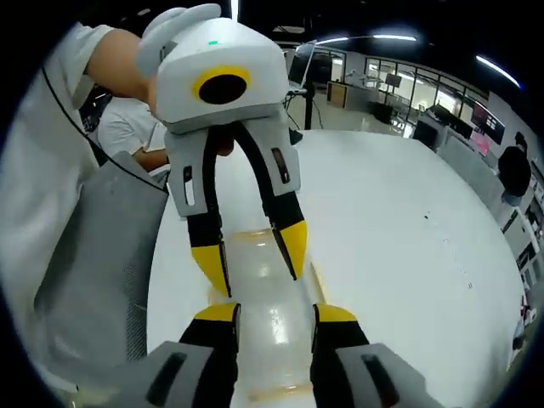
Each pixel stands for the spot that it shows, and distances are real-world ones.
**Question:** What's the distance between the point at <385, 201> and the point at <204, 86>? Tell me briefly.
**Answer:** 41 cm or so.

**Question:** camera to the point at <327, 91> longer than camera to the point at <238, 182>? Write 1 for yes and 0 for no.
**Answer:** 1

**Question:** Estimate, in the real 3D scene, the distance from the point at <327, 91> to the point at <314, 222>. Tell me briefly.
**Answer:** The distance is about 499 cm.

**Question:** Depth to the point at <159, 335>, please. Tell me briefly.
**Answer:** About 18 cm from the camera.

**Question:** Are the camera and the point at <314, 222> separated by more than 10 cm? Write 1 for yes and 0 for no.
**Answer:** 1

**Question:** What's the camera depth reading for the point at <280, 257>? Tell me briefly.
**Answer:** Somewhere near 27 cm.

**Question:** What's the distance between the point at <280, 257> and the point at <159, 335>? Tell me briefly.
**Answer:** About 23 cm, straight-line.

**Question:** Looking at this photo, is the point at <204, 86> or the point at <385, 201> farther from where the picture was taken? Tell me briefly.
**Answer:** The point at <385, 201> is further away.

